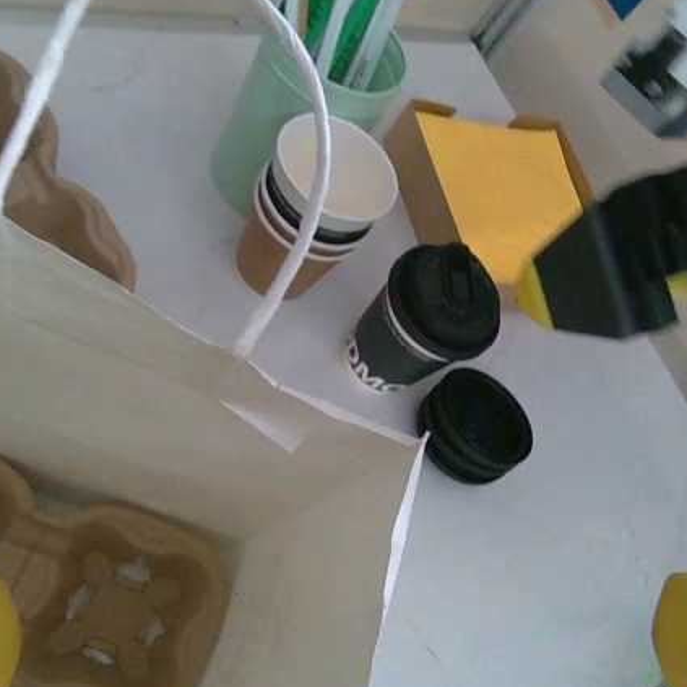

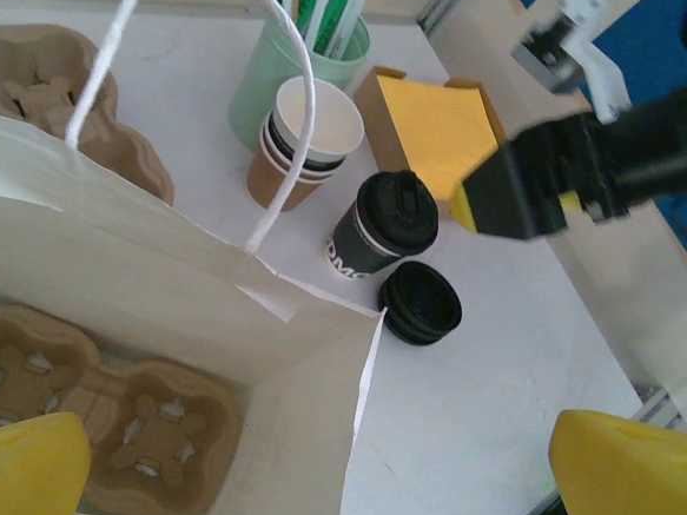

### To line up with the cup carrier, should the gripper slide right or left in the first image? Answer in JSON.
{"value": "left"}

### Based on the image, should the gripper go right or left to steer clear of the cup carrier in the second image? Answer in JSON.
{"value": "right"}

